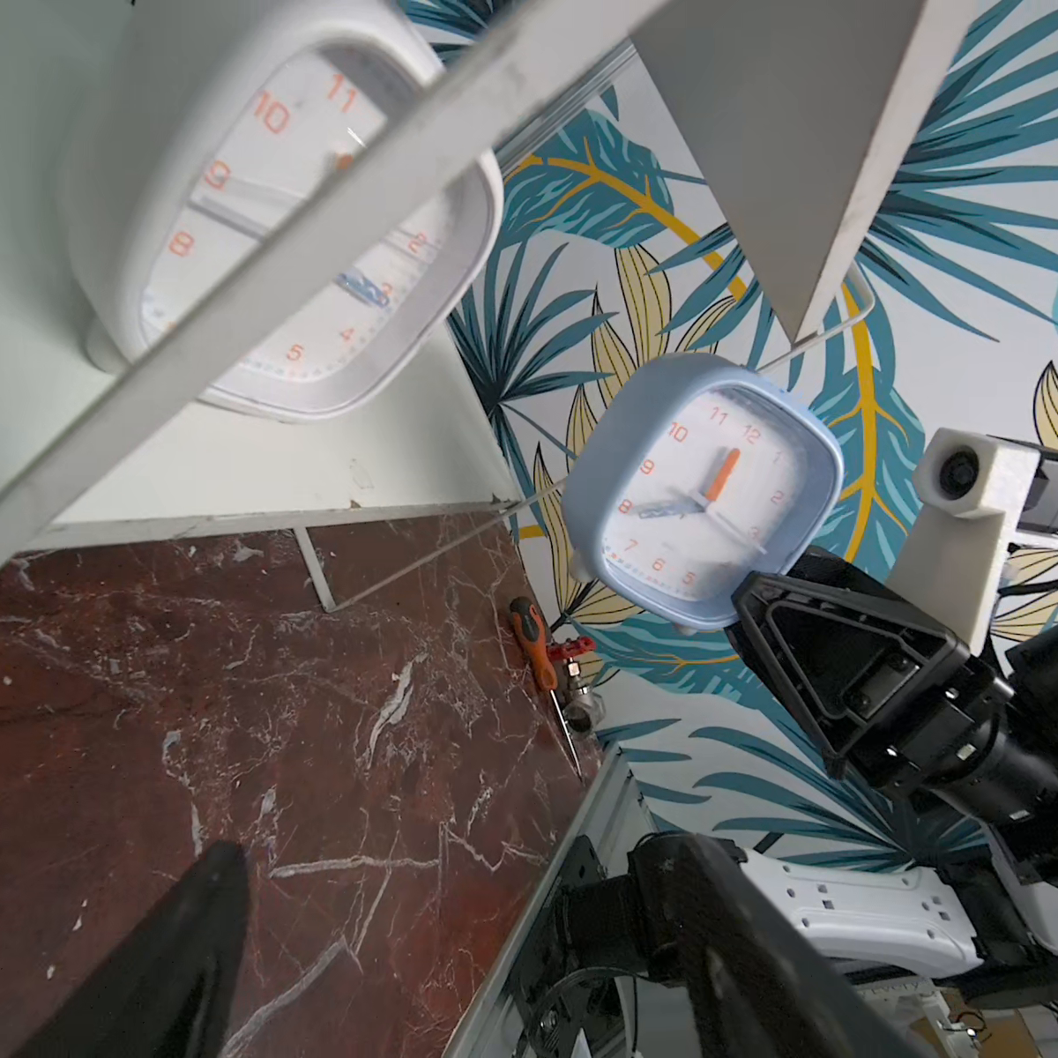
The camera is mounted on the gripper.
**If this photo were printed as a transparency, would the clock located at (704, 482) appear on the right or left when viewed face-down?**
left

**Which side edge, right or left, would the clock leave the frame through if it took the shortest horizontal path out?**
right

